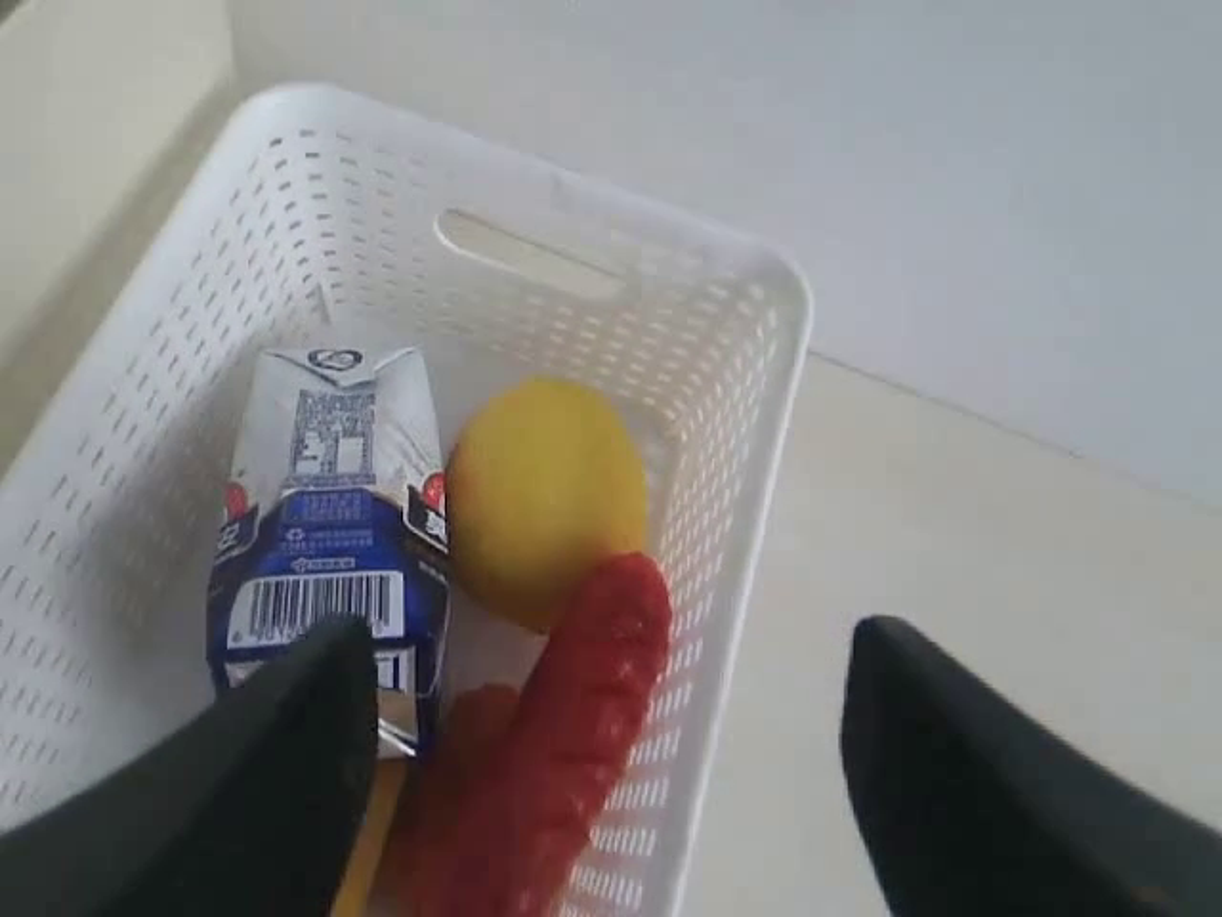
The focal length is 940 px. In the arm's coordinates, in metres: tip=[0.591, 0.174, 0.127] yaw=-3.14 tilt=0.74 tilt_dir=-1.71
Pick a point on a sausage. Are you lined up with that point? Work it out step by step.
Sausage: at (552, 736)
Spot straight below the gripper: (542, 731)
Error right in the picture ~ 0.003 m
Error up in the picture ~ -0.001 m
Picture right, in the arm's axes = (cos(yaw), sin(yaw)) = (cos(-3.14), sin(-3.14)) = (-1.000, -0.002)
Picture up, in the arm's axes = (-sin(yaw), cos(yaw)) = (0.002, -1.000)
Move = error right * picture right + error up * picture up = 0.003 * (-1.000, -0.002) + (-0.001) * (0.002, -1.000) = (-0.003, 0.001) m
Goal = tip + move = (0.591, 0.174) + (-0.003, 0.001) = (0.588, 0.175) m
Distance to move = sqrt((-0.003)**2 + 0.001**2) = 0.003 m
Lined up (within 0.02 m)? 0.003 < 0.02, so yes
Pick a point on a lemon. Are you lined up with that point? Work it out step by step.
Lemon: at (547, 499)
Spot straight below the gripper: (542, 731)
Error right in the picture ~ 0.000 m
Error up in the picture ~ 0.057 m
Picture right, in the arm's axes = (cos(yaw), sin(yaw)) = (cos(-3.14), sin(-3.14)) = (-1.000, -0.002)
Picture up, in the arm's axes = (-sin(yaw), cos(yaw)) = (0.002, -1.000)
Move = error right * picture right + error up * picture up = 0.000 * (-1.000, -0.002) + 0.057 * (0.002, -1.000) = (0.000, -0.057) m
Goal = tip + move = (0.591, 0.174) + (0.000, -0.057) = (0.591, 0.117) m
Distance to move = sqrt(0.000**2 + (-0.057)**2) = 0.057 m
Lined up (within 0.02 m)? 0.057 >= 0.02, so no
